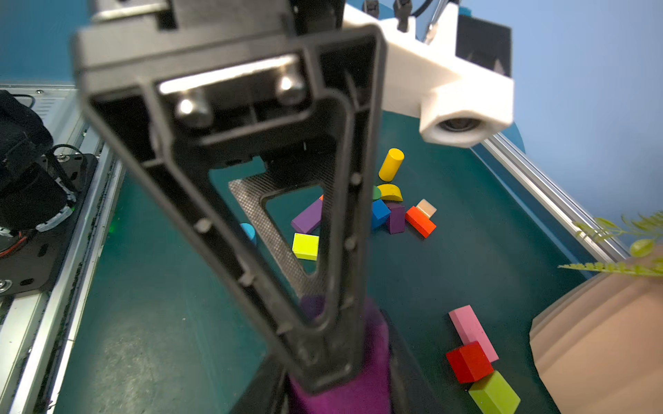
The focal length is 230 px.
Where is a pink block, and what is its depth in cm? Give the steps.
Location: (471, 329)
Edge pixels: (462, 342), (484, 330)
Apparent size = sqrt((484 - 462)**2 + (342 - 330)**2) = 25 px
True size ~ 3.3 cm
Distance from the camera = focal length * true size / apparent size = 230 * 3.3 / 25 = 30.4 cm
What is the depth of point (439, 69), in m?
0.096
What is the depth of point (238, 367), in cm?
24.6
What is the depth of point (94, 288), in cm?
26.6
